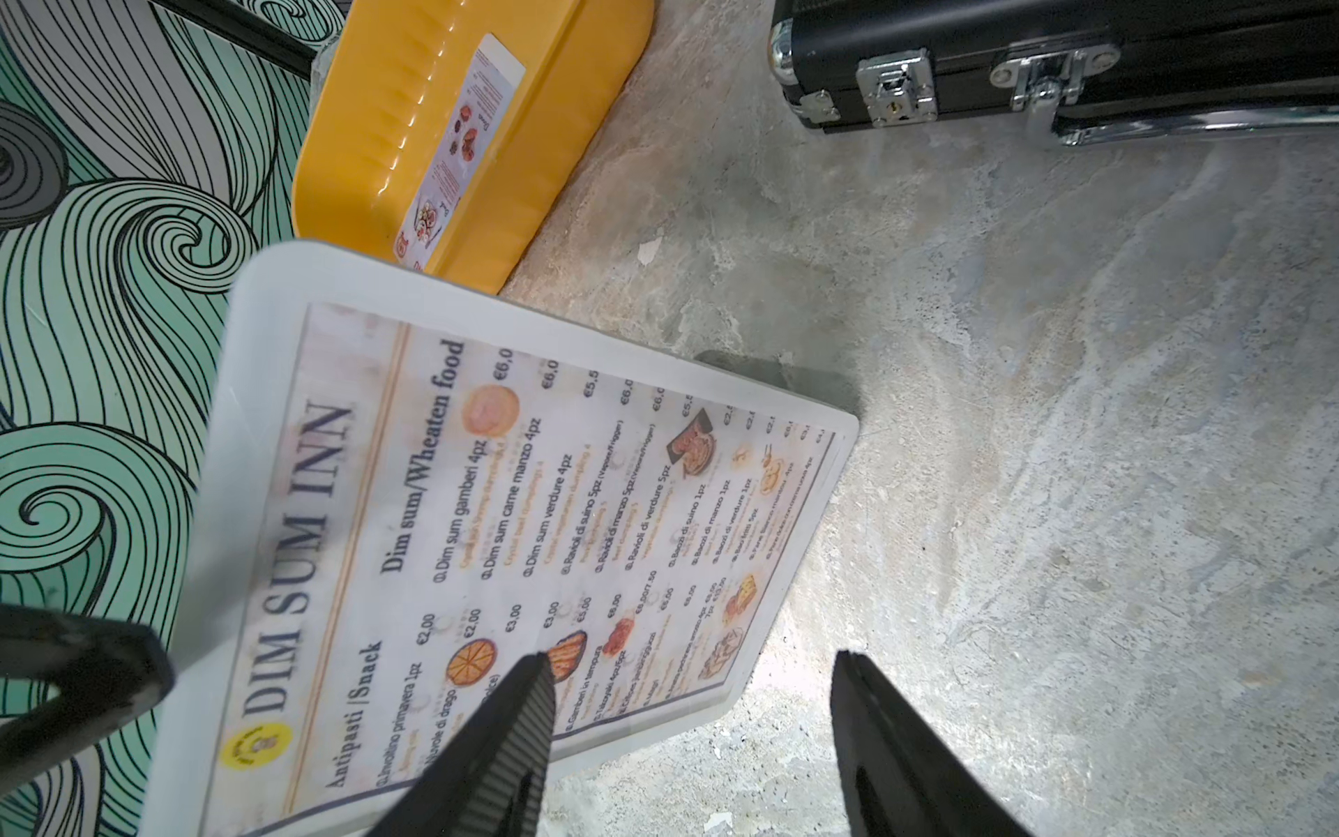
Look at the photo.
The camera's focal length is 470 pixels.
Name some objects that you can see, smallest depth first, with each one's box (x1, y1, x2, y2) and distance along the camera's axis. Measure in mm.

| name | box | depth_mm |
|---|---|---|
| black briefcase | [769, 0, 1339, 146] | 163 |
| yellow plastic container | [293, 0, 653, 293] | 436 |

